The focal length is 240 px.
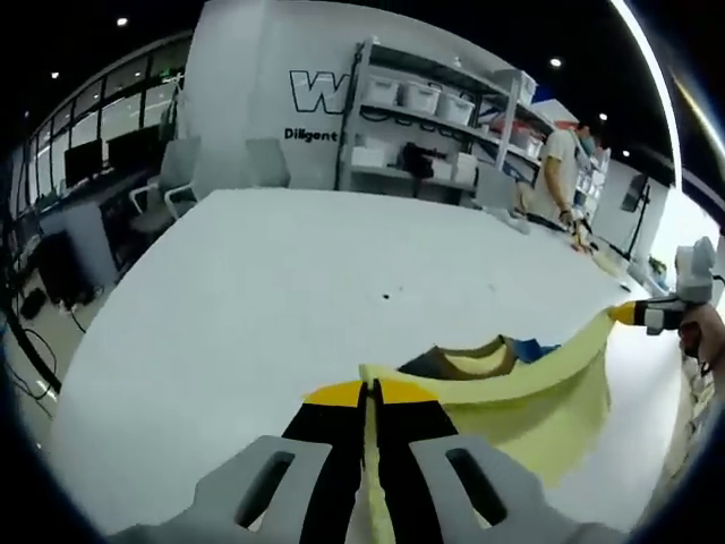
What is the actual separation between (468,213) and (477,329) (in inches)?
28.30

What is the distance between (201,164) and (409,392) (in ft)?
8.235

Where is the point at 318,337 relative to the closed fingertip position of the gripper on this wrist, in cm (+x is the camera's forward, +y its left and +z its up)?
(14.9, 5.6, -2.7)

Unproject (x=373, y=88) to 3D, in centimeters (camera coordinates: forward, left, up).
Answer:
(150.7, -4.0, 144.6)

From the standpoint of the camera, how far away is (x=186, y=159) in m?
1.217

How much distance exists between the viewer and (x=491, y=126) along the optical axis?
210.6 centimetres

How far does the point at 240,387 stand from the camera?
0.194m

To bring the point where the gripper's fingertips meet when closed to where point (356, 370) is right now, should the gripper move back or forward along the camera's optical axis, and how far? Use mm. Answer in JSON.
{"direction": "forward", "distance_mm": 117}

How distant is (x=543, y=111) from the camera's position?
2.239 metres

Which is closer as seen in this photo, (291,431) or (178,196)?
(291,431)

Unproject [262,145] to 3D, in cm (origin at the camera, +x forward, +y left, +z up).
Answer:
(147.0, 77.8, 92.4)

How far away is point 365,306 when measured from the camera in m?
0.334

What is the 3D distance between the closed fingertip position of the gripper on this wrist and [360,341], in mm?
157

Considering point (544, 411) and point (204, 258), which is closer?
point (544, 411)

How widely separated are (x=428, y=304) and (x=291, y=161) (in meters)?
2.282

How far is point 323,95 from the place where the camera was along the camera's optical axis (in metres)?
1.868

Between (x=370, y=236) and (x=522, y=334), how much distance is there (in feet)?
1.229

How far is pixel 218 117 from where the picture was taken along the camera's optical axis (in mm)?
1546

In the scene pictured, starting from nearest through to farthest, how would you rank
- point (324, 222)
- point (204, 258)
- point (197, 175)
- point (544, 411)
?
1. point (544, 411)
2. point (204, 258)
3. point (324, 222)
4. point (197, 175)

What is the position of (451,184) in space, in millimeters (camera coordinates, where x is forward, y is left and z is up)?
(1989, -754, 791)

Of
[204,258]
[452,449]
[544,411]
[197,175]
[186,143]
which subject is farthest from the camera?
[197,175]

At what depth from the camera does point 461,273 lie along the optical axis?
0.460m

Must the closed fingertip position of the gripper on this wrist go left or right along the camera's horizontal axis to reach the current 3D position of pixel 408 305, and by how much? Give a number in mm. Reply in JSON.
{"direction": "right", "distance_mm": 62}

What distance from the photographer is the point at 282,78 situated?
5.401ft

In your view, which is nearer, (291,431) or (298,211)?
(291,431)

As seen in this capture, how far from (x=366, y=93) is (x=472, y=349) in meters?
1.978

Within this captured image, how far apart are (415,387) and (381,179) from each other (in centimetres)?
241.8
